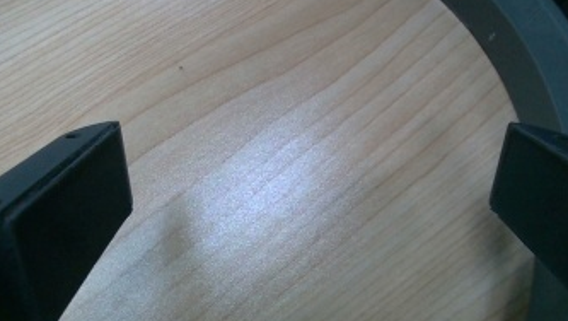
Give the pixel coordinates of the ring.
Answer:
(515, 52)

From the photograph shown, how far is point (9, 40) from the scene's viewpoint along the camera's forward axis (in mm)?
142

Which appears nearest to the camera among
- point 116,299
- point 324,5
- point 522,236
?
point 522,236

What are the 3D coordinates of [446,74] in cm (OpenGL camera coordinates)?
(6.0, 3.2, -13.4)

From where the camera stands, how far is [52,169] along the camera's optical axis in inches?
2.61

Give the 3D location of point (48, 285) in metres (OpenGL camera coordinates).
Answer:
(-0.040, -0.021, -0.065)

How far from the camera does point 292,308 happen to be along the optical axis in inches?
4.25

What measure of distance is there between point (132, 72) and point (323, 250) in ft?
0.306

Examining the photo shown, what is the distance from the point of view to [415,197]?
11.8cm

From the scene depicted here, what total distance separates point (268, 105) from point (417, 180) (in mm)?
56

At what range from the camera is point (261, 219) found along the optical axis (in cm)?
11.7

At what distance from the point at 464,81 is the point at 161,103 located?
0.110m

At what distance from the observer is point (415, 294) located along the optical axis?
0.356ft

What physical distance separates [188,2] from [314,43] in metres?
0.054

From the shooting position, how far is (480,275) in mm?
110

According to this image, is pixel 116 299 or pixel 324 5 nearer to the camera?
pixel 116 299

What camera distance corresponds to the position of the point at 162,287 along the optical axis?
4.34 inches
